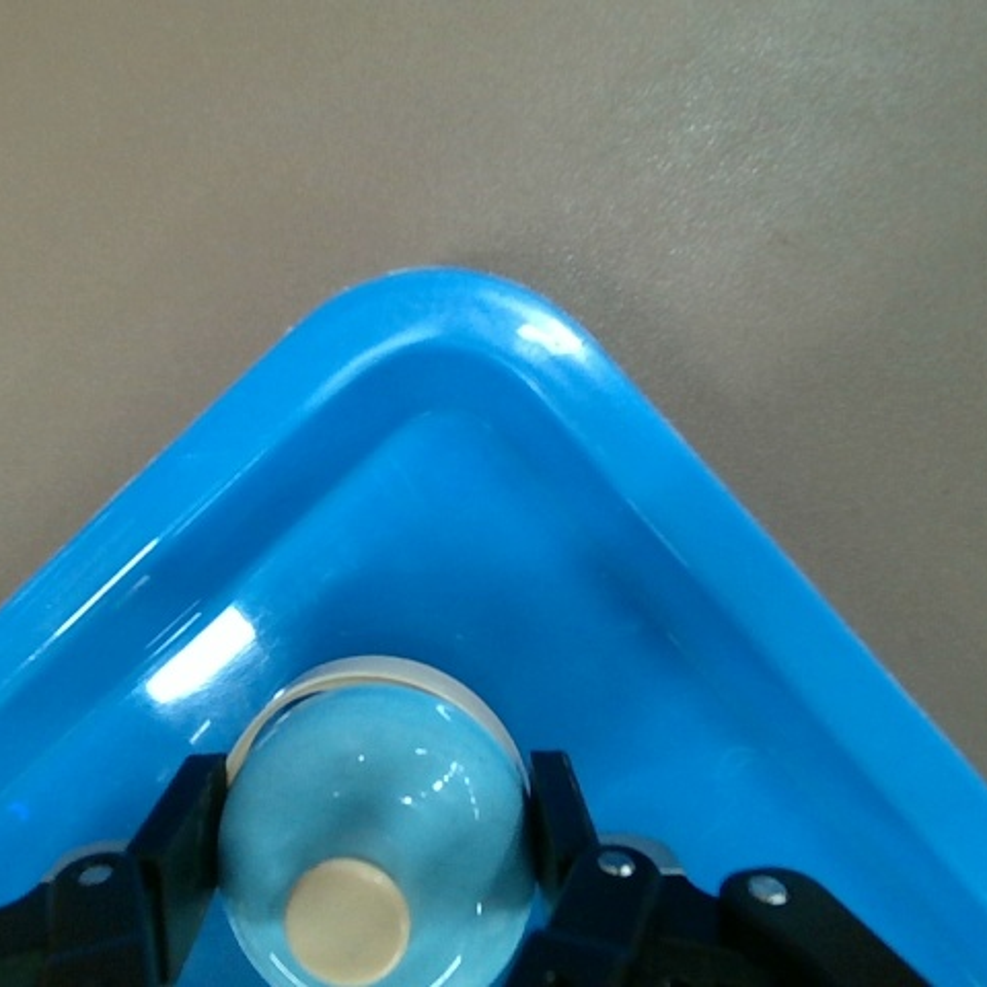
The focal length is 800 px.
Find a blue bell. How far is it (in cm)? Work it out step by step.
Location: (373, 813)
Edge pixels: (221, 821), (529, 821)
Span in pixels = 529 - 221 = 308 px
Physical span ≈ 5.4 cm
Depth = focal length * physical span / span in pixels = 800 * 5.4 / 308 = 14.0 cm
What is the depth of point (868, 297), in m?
0.164
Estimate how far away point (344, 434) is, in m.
0.156
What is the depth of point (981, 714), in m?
0.168
